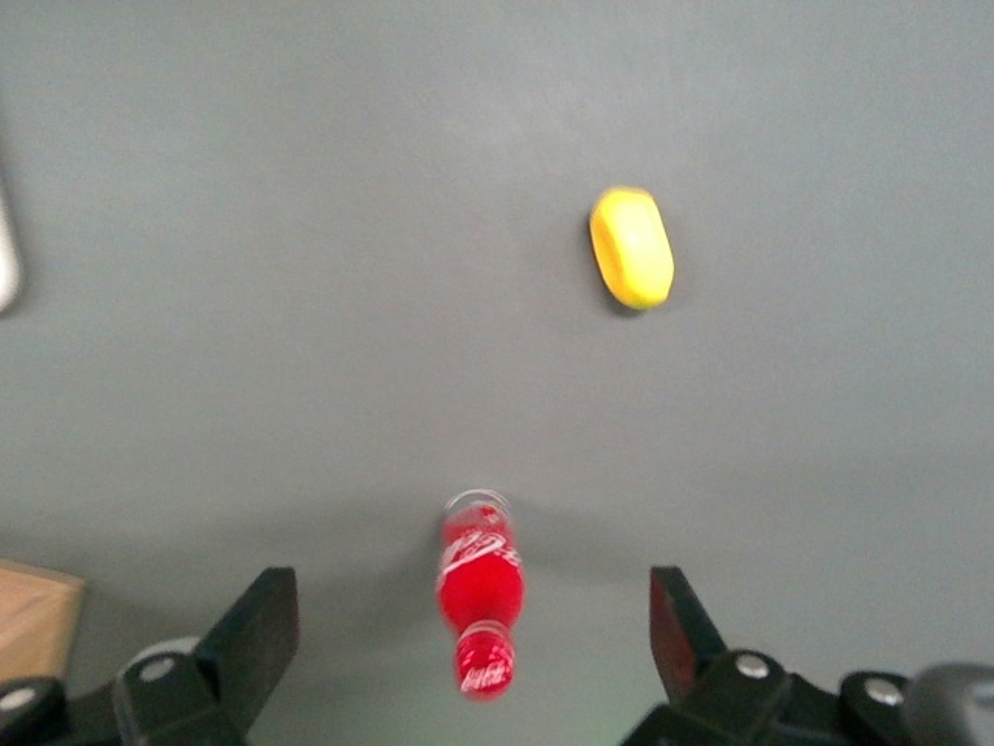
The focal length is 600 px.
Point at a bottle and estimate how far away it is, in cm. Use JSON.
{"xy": [482, 578], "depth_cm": 33.7}
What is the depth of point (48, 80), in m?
0.401
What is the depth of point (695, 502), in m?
0.480
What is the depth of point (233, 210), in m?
0.422
